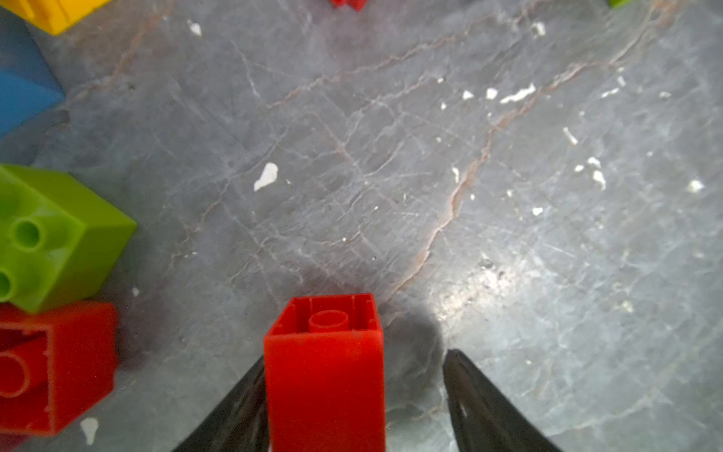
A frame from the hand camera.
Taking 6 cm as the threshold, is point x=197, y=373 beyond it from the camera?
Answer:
yes
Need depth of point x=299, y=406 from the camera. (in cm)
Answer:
It's about 6.7 cm away.
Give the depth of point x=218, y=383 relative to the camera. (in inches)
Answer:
I'd estimate 3.9 in.
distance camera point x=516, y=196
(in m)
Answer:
Looks like 0.097 m.
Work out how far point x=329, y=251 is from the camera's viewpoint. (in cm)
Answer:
Somewhere near 9.7 cm.
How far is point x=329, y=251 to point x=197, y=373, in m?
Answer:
About 0.068 m apart.
